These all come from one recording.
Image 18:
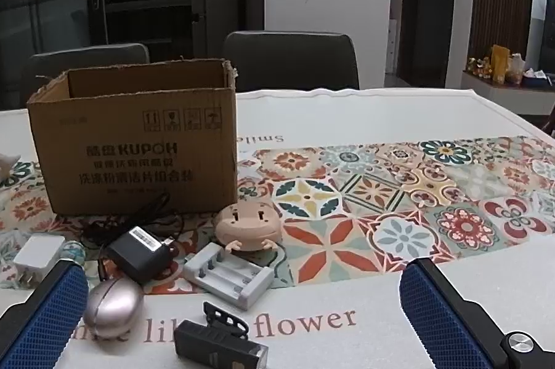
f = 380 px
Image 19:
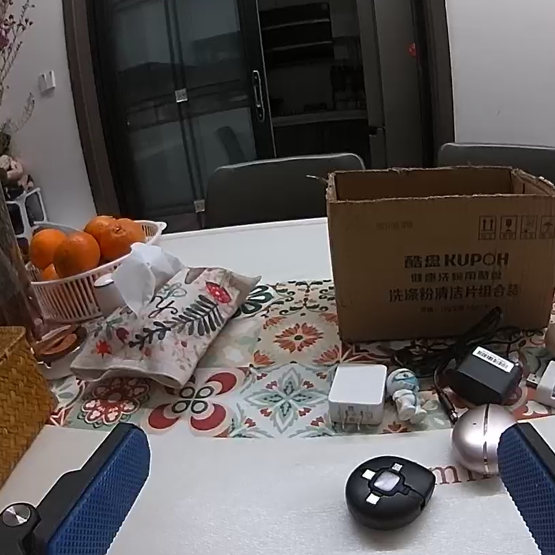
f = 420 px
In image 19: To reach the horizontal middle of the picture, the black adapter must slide left.
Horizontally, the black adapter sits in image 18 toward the left.
